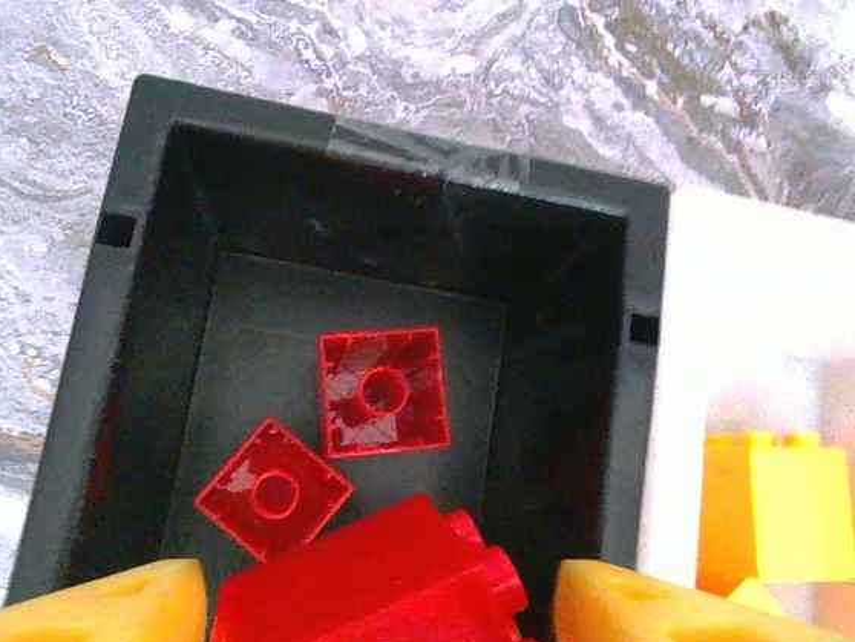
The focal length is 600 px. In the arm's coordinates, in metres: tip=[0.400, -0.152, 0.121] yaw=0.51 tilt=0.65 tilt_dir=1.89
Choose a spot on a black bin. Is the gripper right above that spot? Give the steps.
Black bin: pixel (380, 201)
Spot straight below the gripper: (380, 594)
Gap right in the image ≈ 0.005 m
Gap up in the image ≈ 0.083 m
Image right, in the arm's axes = (cos(yaw), sin(yaw)) = (cos(0.51), sin(0.51)) = (0.873, 0.488)
Image up, in the arm's axes = (-sin(yaw), cos(yaw)) = (-0.488, 0.873)
Move = gap right × image right + gap up × image up = 0.005 × (0.873, 0.488) + 0.083 × (-0.488, 0.873) = (-0.036, 0.075) m
Target = tip + move = (0.400, -0.152) + (-0.036, 0.075) = (0.364, -0.077) m
Distance to move = √((-0.036)² + 0.075²) = 0.083 m
Lined up (within 0.02 m)? 0.083 ≥ 0.02, so no
